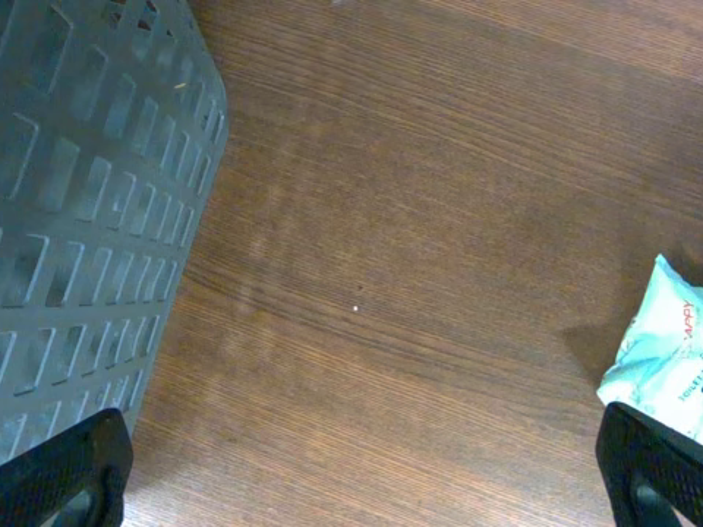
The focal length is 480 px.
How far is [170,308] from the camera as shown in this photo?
1.182 feet

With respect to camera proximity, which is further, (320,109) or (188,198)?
(320,109)

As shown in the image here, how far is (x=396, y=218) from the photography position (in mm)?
357

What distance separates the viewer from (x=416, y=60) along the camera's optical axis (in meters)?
0.370

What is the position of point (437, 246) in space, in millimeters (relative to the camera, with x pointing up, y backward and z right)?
(12, -352, 64)

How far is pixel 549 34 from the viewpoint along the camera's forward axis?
363 mm

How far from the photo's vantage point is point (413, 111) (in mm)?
366

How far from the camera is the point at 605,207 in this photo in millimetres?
344

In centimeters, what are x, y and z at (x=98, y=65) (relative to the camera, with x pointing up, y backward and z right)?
(8.0, -19.5, -10.2)

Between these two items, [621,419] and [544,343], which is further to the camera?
[544,343]

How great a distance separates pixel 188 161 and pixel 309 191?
9.2 centimetres

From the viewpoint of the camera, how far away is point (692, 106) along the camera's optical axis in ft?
1.137

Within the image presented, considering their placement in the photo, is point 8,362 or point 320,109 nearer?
point 8,362

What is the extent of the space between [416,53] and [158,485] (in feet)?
1.249

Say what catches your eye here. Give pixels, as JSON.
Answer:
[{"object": "dark mesh basket", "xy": [30, 191]}]

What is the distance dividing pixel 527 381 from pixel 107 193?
289 mm

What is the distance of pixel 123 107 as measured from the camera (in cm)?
22.2

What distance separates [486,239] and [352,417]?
0.537ft
